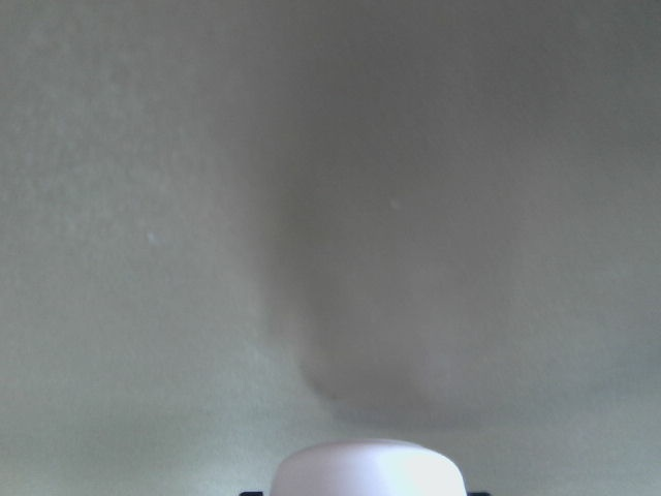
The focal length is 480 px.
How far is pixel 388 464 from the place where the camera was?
0.691ft

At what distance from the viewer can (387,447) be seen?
0.211 meters

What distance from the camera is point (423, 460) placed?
21.4 cm
